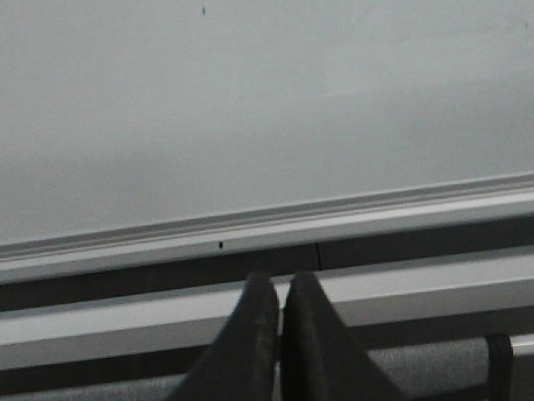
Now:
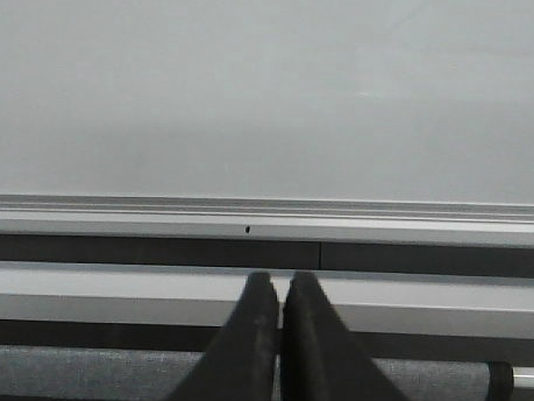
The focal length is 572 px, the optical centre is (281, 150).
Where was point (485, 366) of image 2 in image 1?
[483, 340]
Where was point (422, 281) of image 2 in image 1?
[405, 267]
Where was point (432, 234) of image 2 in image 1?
[404, 220]
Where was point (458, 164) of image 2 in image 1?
[425, 146]
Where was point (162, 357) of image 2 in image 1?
[163, 382]
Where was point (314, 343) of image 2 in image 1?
on the gripper
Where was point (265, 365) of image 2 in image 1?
on the gripper
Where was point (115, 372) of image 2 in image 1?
out of view
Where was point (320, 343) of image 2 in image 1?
on the gripper
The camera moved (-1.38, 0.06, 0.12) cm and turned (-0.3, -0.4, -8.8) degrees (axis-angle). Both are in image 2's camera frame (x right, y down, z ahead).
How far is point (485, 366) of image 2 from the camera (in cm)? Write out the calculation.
Match in image 1: (483, 340)
Lens distortion: small
Without the rotation = (483, 340) rotated by (0.3, 0.4, 8.8) degrees = (456, 366)
Shift in x = 456 - 485 = -29 px
Pixels from centre = 456 - 281 = 175 px
Depth = (focal length * move right - pixels from centre * move ahead) / shift = (572 * (-1.38) - 175 * 0.12) / (-29) = (-789.36 - 21) / (-29) = -810.36 / (-29) = 27.9 cm
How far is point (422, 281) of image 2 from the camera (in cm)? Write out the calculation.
Match in image 1: (405, 267)
Lens distortion: small
Without the rotation = (405, 267) rotated by (0.3, 0.4, 8.8) degrees = (390, 282)
Shift in x = 390 - 422 = -32 px
Pixels from centre = 390 - 281 = 109 px
Depth = (focal length * move right - pixels from centre * move ahead) / shift = (572 * (-1.38) - 109 * 0.12) / (-32) = (-789.36 - 13.08) / (-32) = -802.44 / (-32) = 25.1 cm
